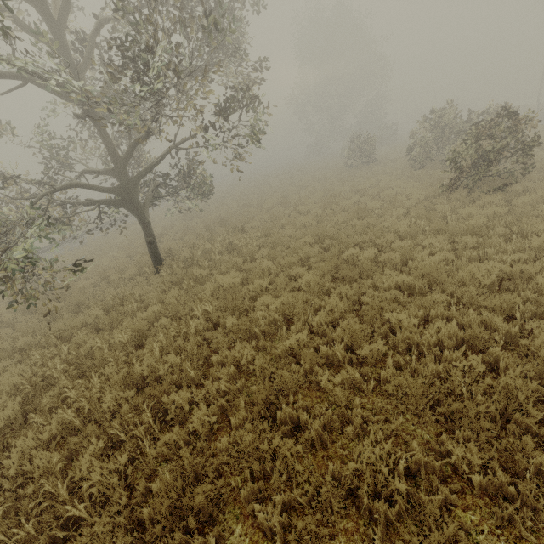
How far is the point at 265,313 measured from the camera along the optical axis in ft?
21.6

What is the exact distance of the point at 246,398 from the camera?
4.68m

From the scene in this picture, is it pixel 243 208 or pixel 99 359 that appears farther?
pixel 243 208

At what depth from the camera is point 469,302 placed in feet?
17.6

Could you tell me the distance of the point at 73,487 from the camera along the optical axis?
12.6ft

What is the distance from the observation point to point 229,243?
12797mm

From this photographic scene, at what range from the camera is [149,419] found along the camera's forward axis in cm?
433

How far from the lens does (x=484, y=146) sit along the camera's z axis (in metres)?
10.0

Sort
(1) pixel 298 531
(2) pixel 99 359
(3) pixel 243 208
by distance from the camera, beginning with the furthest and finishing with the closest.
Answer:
(3) pixel 243 208
(2) pixel 99 359
(1) pixel 298 531

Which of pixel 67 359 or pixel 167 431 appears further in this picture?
pixel 67 359

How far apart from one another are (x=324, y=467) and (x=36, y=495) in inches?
160

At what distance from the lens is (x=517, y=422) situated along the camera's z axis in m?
3.31

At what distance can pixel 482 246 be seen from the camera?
6668 millimetres

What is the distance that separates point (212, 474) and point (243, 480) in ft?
1.44

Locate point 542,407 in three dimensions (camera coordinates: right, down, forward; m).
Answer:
(3.26, 1.63, 3.27)

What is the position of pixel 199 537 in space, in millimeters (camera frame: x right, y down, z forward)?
(-748, 2733, 2799)

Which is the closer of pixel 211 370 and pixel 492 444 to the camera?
pixel 492 444

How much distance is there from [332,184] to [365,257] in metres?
13.0

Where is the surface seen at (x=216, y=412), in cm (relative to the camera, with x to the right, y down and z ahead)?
(-89, 225, 436)

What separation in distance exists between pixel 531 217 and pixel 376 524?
8.85 meters

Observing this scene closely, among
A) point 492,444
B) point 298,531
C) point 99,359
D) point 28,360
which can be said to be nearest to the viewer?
point 298,531

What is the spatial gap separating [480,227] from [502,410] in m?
5.70
